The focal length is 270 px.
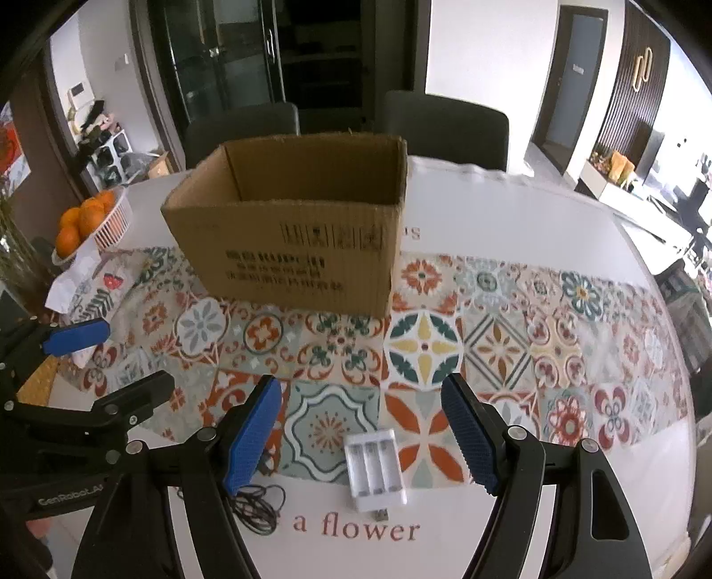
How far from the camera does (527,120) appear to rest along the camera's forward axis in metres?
0.983

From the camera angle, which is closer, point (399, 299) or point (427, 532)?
point (427, 532)

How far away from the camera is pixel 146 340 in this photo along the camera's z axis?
0.296 m

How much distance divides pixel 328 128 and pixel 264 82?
1.256 metres

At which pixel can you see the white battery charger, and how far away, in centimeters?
[377, 463], 22.2 centimeters

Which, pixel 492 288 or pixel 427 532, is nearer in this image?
pixel 427 532

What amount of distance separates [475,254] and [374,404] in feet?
0.841

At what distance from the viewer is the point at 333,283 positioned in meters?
0.267

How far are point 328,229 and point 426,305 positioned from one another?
0.165 meters

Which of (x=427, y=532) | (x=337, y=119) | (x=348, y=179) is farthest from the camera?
(x=337, y=119)

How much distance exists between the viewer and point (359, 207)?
0.612 ft

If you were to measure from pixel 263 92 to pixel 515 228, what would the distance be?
148.0 centimetres

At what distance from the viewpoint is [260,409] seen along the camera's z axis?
93 millimetres

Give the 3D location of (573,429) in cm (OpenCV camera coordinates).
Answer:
(25.2, 14.5, 22.6)

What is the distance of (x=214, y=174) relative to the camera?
281 millimetres

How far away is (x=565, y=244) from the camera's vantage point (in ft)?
1.286

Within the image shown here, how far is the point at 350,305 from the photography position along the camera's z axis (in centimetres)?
29.7

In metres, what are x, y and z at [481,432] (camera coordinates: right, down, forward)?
(0.039, 0.040, 0.076)
